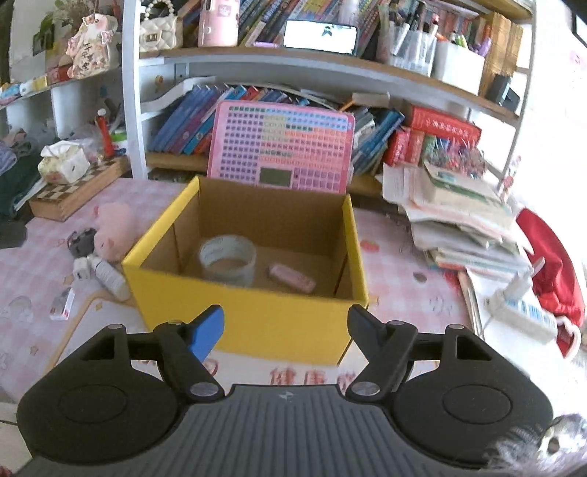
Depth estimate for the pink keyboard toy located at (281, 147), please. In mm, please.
roughly 586 mm
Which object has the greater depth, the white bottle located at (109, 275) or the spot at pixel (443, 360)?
the white bottle located at (109, 275)
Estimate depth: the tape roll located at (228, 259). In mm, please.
roughly 435 mm
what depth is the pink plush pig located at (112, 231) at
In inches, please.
roughly 15.0 in
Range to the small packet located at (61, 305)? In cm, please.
roughly 29.8 cm
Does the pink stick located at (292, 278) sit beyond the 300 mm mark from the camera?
yep
